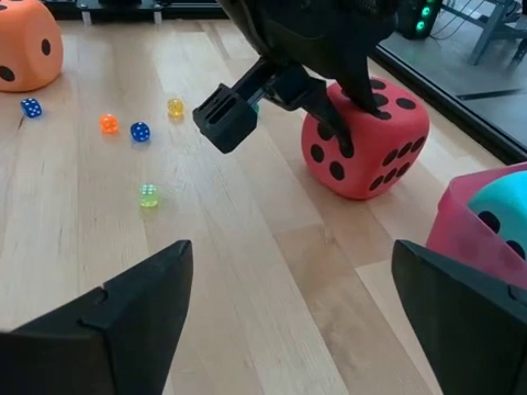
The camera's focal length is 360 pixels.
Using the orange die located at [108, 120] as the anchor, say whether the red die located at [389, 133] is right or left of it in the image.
Right.
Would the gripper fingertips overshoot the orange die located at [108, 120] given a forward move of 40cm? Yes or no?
Yes.
